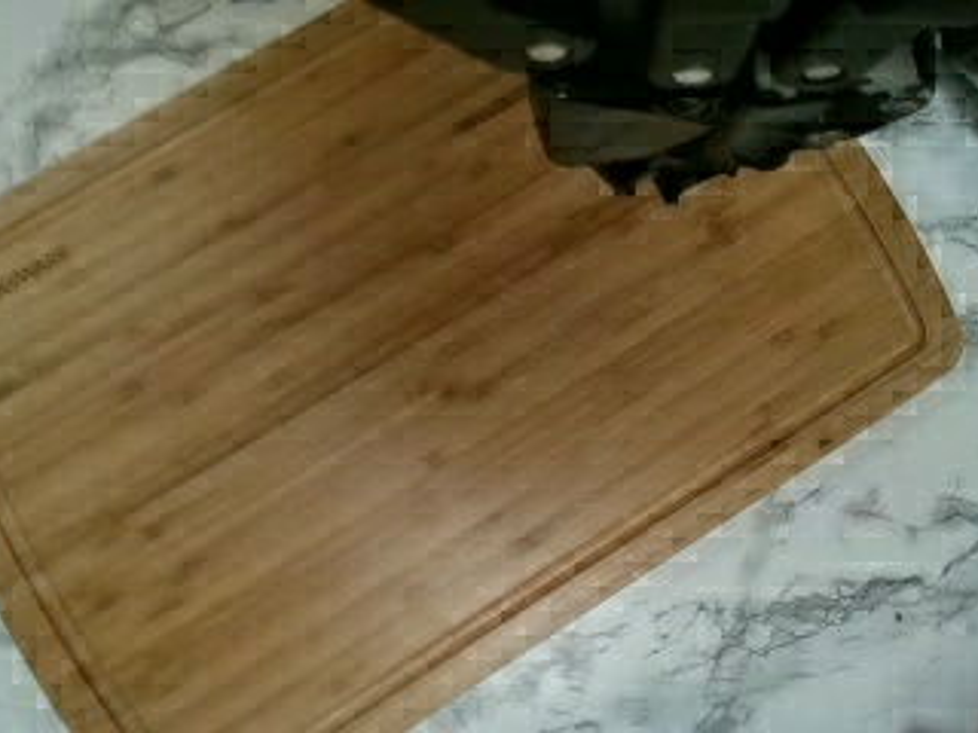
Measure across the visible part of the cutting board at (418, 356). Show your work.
Real size ~ 29.2 cm
Endpoints: (250, 59), (567, 617)
Apparent size = sqrt((567 - 250)**2 + (617 - 59)**2) = 642 px
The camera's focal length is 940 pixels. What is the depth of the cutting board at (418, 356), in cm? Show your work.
Depth = focal length * real size / apparent size = 940 * 29.2 / 642 = 42.8 cm
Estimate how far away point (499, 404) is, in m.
0.41
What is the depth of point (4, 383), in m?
0.41
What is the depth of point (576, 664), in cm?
39.6
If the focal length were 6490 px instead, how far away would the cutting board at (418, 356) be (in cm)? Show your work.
Depth = focal length * real size / apparent size = 6490 * 29.2 / 642 = 295.2 cm
